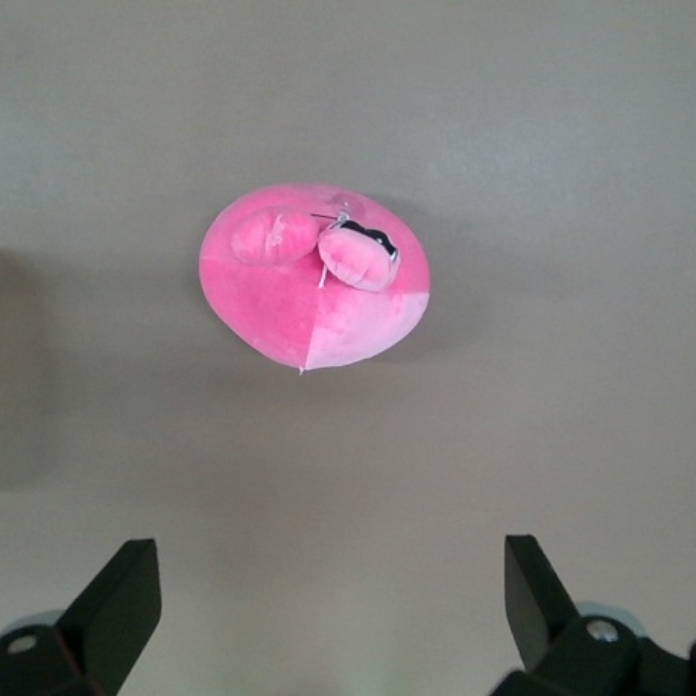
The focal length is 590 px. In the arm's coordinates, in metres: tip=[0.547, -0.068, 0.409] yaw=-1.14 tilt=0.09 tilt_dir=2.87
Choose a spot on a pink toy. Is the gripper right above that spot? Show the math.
Pink toy: pixel (312, 271)
Where the gripper would land: (376, 340)
Offset right in the picture ≈ -0.043 m
Offset up in the picture ≈ 0.056 m
Picture right, in the arm's axes = (cos(yaw), sin(yaw)) = (cos(-1.14), sin(-1.14)) = (0.418, -0.909)
Picture up, in the arm's axes = (-sin(yaw), cos(yaw)) = (0.909, 0.418)
Move = offset right × picture right + offset up × picture up = -0.043 × (0.418, -0.909) + 0.056 × (0.909, 0.418) = (0.033, 0.062) m
New position = tip + move = (0.547, -0.068) + (0.033, 0.062) = (0.580, -0.006) m
Length of the move = √(0.033² + 0.062²) = 0.070 m
Lined up (within 0.02 m)? 0.070 ≥ 0.02, so no
